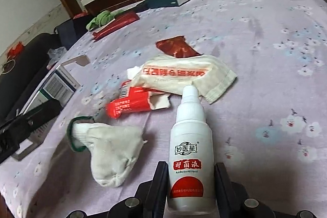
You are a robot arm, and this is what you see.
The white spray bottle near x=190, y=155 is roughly 0.029 metres across.
